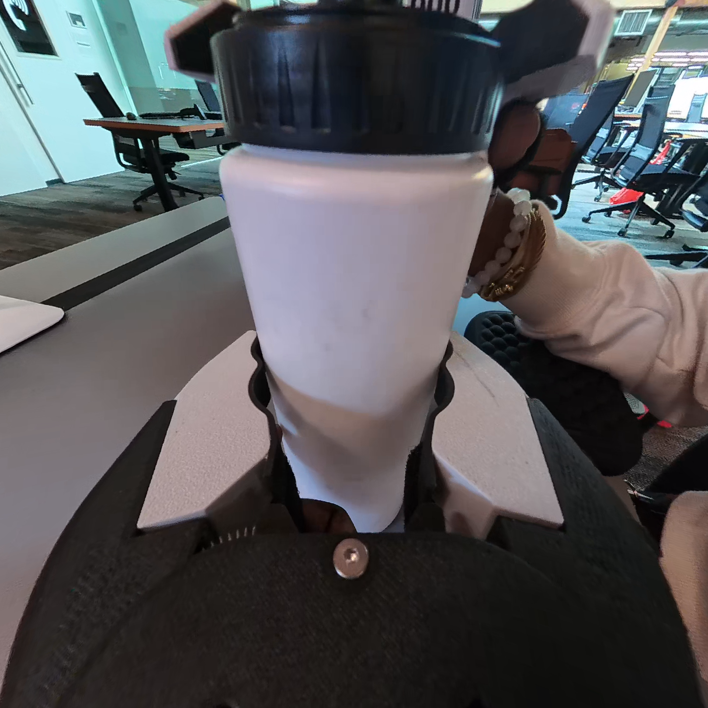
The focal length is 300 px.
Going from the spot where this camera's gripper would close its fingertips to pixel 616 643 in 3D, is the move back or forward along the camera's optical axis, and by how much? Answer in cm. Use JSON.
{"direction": "back", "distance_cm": 10.0}

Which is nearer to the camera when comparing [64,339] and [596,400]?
[596,400]

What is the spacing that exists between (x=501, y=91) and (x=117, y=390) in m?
0.32

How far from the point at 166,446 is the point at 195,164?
6050 millimetres

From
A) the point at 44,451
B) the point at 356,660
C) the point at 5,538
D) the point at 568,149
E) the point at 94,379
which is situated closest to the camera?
the point at 356,660

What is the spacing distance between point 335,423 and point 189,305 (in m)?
0.34

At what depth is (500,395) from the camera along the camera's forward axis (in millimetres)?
88

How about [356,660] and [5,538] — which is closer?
[356,660]

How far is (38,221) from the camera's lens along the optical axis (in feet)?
8.71

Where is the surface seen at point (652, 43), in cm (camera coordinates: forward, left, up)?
(458.9, -460.6, 479.4)

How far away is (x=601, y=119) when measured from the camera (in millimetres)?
1507

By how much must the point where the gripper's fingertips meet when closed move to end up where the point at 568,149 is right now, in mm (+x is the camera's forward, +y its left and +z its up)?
(1460, -1156, 1094)

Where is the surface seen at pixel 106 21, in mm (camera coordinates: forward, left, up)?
(3750, 3131, 4192)

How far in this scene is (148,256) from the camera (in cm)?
47.8

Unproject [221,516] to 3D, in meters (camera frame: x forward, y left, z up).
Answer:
(0.061, 0.027, -0.033)

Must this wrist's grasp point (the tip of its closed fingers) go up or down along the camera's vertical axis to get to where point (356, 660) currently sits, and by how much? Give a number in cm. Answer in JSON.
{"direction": "down", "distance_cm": 5.0}

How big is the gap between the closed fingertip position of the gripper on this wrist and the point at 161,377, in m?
0.22

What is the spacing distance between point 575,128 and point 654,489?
2.27 m

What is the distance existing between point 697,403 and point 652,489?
10.50 inches

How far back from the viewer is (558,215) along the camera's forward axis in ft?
5.91

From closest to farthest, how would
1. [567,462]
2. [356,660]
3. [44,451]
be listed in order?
[356,660]
[567,462]
[44,451]

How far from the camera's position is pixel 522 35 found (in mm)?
72

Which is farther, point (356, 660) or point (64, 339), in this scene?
point (64, 339)

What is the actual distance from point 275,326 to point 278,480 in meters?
0.04

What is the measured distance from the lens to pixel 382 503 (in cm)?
14.1

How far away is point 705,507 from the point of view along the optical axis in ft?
0.65

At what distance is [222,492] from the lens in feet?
0.21
